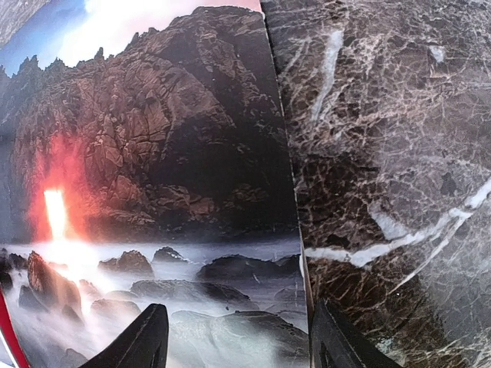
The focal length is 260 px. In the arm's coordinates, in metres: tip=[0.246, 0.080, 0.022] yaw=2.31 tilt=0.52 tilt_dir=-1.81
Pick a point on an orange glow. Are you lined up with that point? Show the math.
Orange glow: at (54, 197)
Where the gripper would land: (245, 308)
Gap right in the image ≈ -0.124 m
Gap up in the image ≈ 0.043 m
Image right, in the arm's axes = (cos(yaw), sin(yaw)) = (cos(2.31), sin(2.31)) = (-0.674, 0.739)
Image up, in the arm's axes = (-sin(yaw), cos(yaw)) = (-0.739, -0.674)
Move = gap right × image right + gap up × image up = -0.124 × (-0.674, 0.739) + 0.043 × (-0.739, -0.674) = (0.052, -0.121) m
New position = tip + move = (0.246, 0.080) + (0.052, -0.121) = (0.298, -0.041) m
Length of the move = √(0.052² + (-0.121)²) = 0.132 m
Lined up (within 0.02 m)? 0.132 ≥ 0.02, so no
